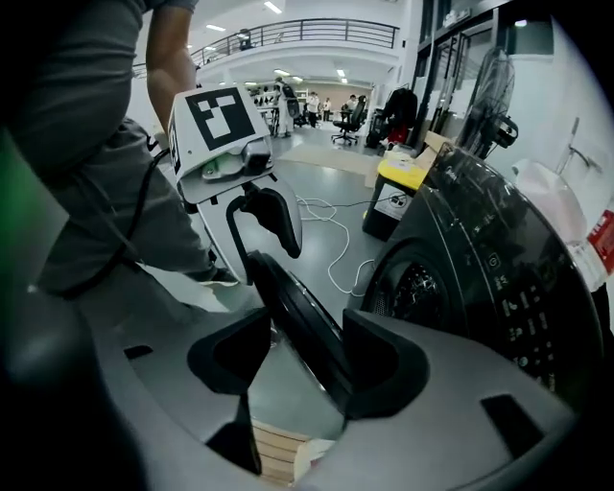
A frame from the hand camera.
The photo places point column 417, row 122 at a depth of 1.87 meters.
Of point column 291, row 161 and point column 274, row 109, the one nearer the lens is point column 291, row 161.
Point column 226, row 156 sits 0.12 meters from the camera.
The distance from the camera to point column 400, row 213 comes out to 0.93 meters.
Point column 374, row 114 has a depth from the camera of 2.93 meters.
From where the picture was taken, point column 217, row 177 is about 0.12 meters away.
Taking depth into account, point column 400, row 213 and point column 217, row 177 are 1.11 meters apart.
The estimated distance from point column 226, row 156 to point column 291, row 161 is 2.32 meters.
